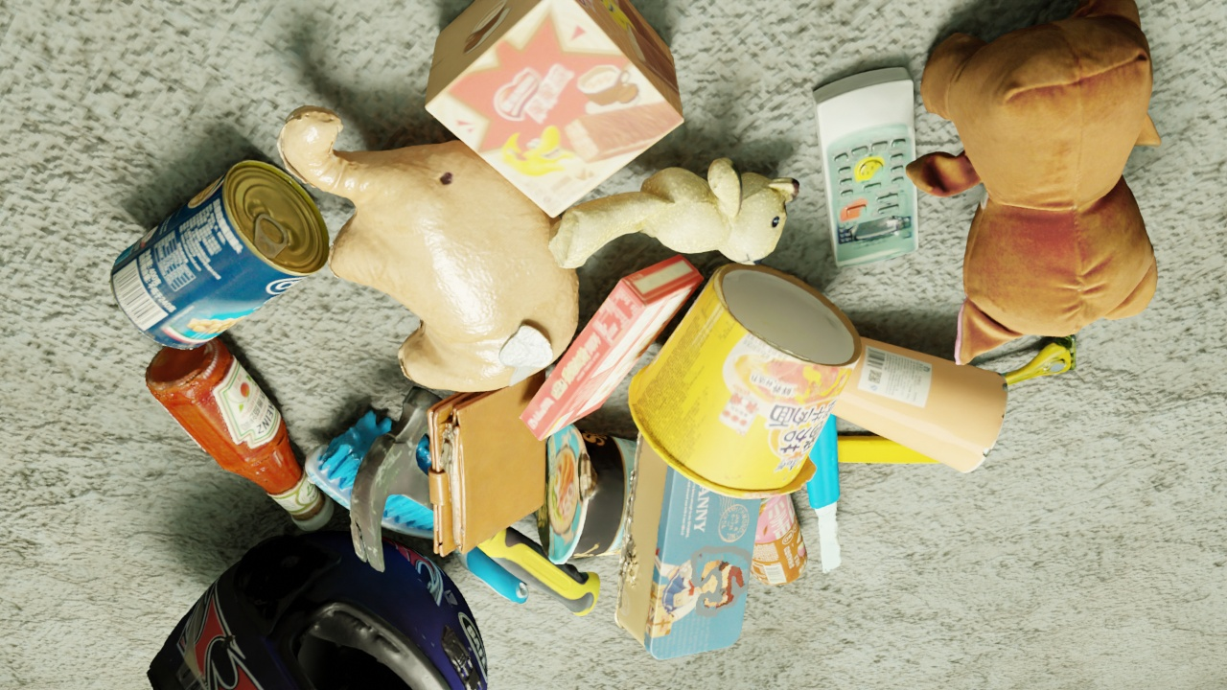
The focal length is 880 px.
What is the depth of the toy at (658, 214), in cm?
52.2
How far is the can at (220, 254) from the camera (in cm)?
53.7
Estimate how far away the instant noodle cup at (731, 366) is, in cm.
59.7
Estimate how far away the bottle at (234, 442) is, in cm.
68.1
